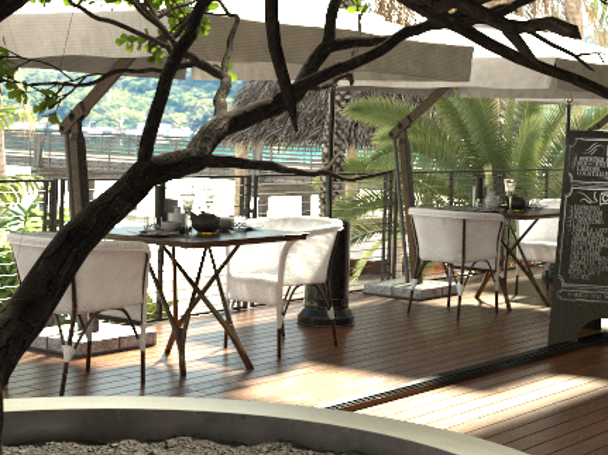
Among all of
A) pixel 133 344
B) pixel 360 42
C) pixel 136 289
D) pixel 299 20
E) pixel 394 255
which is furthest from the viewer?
pixel 394 255

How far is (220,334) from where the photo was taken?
8260mm

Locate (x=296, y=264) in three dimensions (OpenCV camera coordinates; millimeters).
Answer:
(-37, 215, 7536)

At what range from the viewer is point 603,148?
8.14m

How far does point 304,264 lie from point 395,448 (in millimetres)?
5382

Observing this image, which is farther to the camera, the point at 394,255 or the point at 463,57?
the point at 394,255

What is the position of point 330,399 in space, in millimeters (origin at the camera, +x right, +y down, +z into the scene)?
(141, 860, 6386)

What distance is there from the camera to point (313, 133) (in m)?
25.4

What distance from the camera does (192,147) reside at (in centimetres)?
190

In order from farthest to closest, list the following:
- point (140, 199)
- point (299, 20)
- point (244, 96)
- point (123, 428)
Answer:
point (244, 96), point (299, 20), point (123, 428), point (140, 199)

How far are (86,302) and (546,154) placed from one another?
10839 mm

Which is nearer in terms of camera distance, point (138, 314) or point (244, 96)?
point (138, 314)

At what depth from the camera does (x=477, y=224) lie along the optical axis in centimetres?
900

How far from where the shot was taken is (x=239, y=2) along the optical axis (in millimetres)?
6288

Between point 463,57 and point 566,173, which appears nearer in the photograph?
point 463,57

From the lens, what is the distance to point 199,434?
2.38 metres

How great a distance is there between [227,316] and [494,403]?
5.64 ft

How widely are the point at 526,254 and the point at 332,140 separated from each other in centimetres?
245

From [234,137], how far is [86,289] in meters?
20.8

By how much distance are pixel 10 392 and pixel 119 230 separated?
1155 millimetres

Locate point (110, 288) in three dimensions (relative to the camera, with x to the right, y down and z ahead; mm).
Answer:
(-965, 299, 6481)

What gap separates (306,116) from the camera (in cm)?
2584

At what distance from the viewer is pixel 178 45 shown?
1.86 metres
